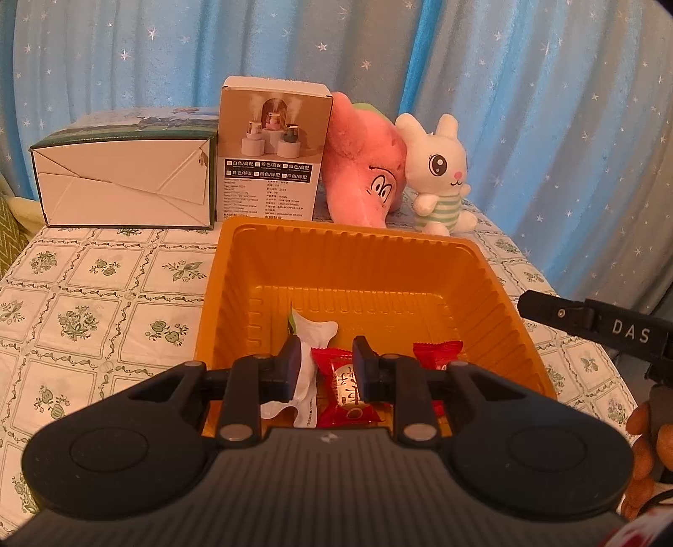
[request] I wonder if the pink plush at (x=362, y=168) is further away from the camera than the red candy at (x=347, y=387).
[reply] yes
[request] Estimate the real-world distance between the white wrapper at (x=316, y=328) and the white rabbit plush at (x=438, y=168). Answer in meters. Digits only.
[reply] 0.270
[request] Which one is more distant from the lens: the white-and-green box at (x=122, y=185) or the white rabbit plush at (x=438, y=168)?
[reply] white rabbit plush
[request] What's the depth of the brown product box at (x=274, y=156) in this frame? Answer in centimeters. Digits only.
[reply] 36.7
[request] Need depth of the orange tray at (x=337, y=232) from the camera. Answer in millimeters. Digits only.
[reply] 301
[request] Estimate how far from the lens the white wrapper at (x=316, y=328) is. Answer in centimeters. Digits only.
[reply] 27.2
